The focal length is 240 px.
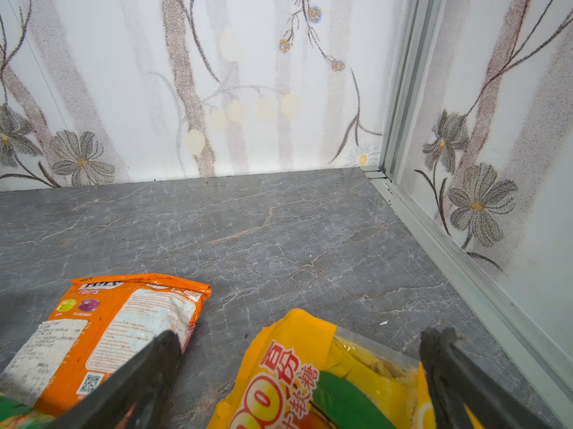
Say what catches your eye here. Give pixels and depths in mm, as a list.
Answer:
- yellow-orange packet (279,386): 139 mm

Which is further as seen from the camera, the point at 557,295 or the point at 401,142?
the point at 401,142

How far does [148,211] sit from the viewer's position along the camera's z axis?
378mm

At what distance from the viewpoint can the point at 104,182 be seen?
484 mm

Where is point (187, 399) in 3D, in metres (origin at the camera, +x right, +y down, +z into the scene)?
(-0.074, 0.130, 0.190)

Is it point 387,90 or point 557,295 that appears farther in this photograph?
point 387,90

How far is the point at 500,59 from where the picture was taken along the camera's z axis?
273 millimetres

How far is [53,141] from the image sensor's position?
0.44 metres

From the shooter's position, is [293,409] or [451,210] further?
[451,210]

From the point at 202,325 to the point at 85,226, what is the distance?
247mm

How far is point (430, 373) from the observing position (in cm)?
8.7

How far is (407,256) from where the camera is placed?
0.964 feet

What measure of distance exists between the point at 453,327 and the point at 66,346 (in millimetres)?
321

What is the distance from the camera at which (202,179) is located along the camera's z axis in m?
0.45

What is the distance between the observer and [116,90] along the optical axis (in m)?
0.41

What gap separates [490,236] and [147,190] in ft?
1.72

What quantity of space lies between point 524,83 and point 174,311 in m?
0.41

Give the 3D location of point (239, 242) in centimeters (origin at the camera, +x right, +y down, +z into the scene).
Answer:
(-6.0, 3.4, 31.9)
